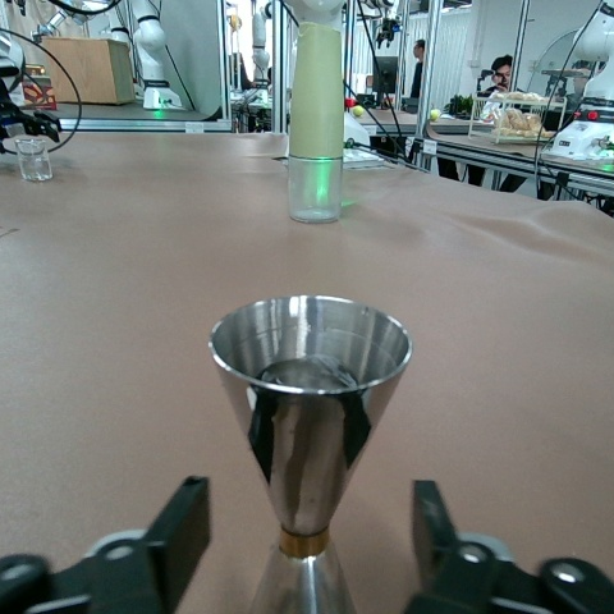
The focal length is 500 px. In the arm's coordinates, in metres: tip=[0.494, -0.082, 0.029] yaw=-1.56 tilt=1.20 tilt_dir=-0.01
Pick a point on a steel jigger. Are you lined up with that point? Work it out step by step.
Steel jigger: pixel (310, 422)
Spot straight below the gripper: (311, 499)
Gap right in the image: about 0.002 m
Gap up in the image: about -0.032 m, after correcting for the viewing angle (in raw pixels, the point is above the landing spot)
Image right, in the arm's axes = (cos(yaw), sin(yaw)) = (cos(-1.56), sin(-1.56)) = (0.011, -1.000)
Image up, in the arm's axes = (-sin(yaw), cos(yaw)) = (1.000, 0.011)
Move = gap right * image right + gap up * image up = 0.002 * (0.011, -1.000) + (-0.032) * (1.000, 0.011) = (-0.032, -0.002) m
Target = tip + move = (0.494, -0.082) + (-0.032, -0.002) = (0.462, -0.084) m
Length of the move = sqrt((-0.032)^2 + (-0.002)^2) = 0.032 m
Lined up (within 0.02 m)? 0.032 >= 0.02, so no
